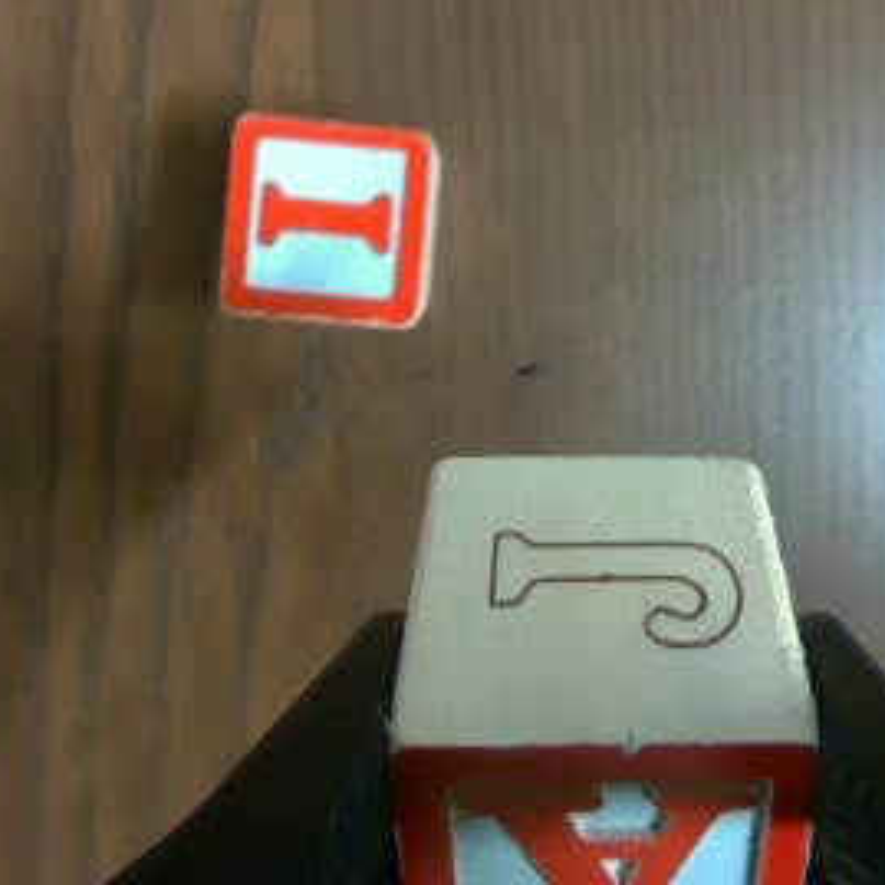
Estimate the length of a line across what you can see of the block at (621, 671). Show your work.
True size ~ 2.9 cm
Endpoints: (399, 671), (804, 671)
Size in the image = 804 - 399 = 405 px
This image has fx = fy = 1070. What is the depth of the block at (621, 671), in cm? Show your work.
Depth = focal length * true size / size in the image = 1070 * 2.9 / 405 = 7.7 cm
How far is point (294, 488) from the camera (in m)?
0.192
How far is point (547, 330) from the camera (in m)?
0.196
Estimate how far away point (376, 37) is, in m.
0.189
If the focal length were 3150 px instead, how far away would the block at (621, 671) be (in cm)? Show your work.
Depth = focal length * true size / size in the image = 3150 * 2.9 / 405 = 22.6 cm
